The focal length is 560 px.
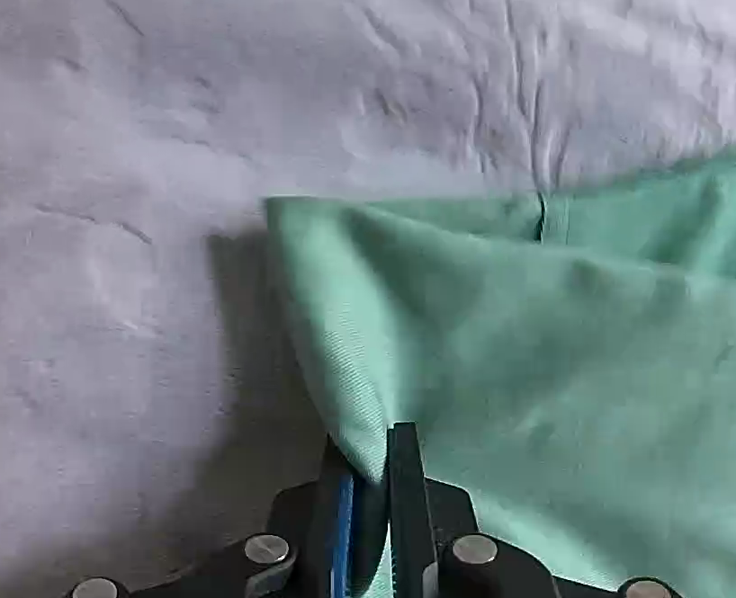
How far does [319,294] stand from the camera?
0.123 m

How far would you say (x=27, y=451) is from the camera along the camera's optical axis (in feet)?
0.368

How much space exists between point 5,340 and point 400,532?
0.345ft

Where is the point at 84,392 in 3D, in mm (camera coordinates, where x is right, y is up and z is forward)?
(-68, -22, 120)

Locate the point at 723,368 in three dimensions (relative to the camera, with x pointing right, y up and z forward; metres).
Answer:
(0.099, -0.020, 0.132)

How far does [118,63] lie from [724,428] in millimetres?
203

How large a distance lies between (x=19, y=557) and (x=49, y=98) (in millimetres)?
126

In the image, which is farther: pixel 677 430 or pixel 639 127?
pixel 639 127

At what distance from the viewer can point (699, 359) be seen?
13.2cm

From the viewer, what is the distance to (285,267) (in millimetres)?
127

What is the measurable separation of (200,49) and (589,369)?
141mm

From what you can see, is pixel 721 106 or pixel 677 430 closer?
pixel 677 430

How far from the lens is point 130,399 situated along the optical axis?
0.400ft

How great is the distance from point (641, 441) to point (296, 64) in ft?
0.462

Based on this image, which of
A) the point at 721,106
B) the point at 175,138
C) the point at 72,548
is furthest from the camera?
the point at 721,106

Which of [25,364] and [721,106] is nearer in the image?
[25,364]

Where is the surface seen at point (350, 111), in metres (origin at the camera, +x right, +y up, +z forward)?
(-0.005, 0.053, 0.151)

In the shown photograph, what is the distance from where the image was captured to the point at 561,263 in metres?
0.135

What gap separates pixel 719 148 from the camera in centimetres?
17.6

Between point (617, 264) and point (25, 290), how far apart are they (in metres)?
0.154

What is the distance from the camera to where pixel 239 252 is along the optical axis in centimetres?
13.6

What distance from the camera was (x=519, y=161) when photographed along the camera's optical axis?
6.13 inches

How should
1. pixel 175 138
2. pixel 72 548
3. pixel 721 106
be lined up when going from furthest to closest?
1. pixel 721 106
2. pixel 175 138
3. pixel 72 548
